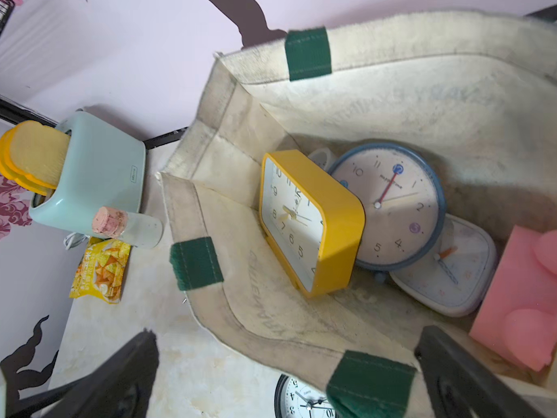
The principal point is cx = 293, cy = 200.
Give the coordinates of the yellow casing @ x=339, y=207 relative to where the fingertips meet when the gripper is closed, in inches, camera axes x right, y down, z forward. (1.7, -1.5, 5.6)
